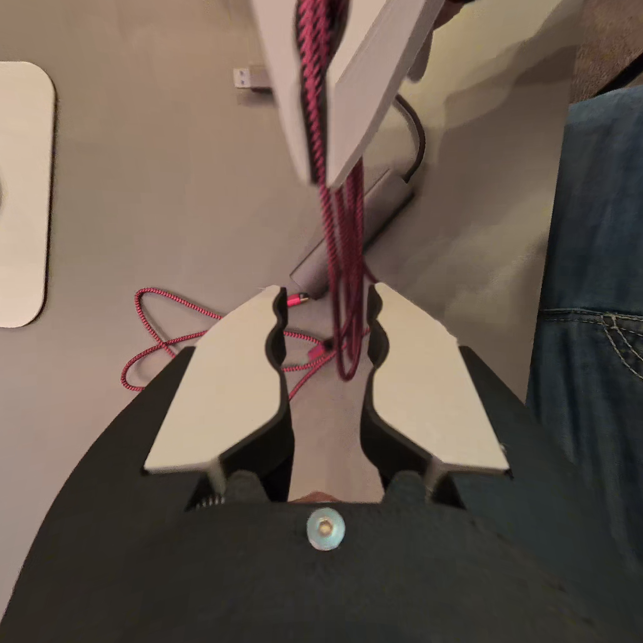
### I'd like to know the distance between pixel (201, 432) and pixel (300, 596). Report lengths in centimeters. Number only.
3.7

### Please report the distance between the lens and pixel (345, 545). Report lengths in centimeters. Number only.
4.8

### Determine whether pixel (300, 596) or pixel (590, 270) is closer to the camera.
pixel (300, 596)

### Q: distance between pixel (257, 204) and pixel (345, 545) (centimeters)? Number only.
24.8

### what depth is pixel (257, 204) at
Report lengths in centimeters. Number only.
25.1

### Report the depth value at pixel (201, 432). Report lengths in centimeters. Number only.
6.9

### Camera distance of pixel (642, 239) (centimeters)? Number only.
23.8

